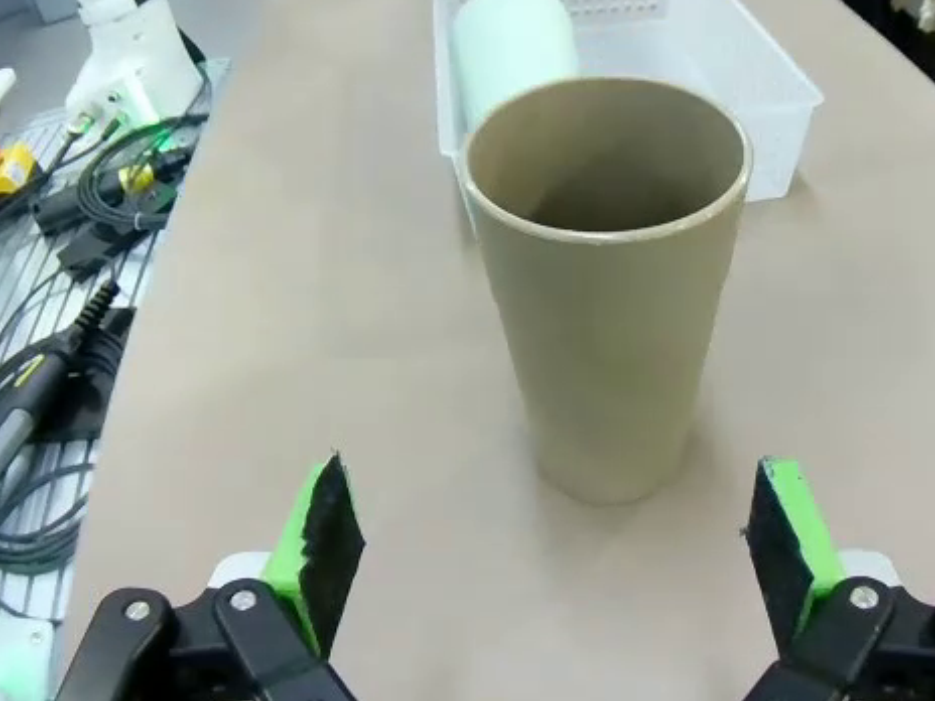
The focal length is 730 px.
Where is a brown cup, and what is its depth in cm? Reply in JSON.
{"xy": [601, 291], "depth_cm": 19.7}
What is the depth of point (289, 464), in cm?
31.8
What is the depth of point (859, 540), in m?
0.27
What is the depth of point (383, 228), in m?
0.44
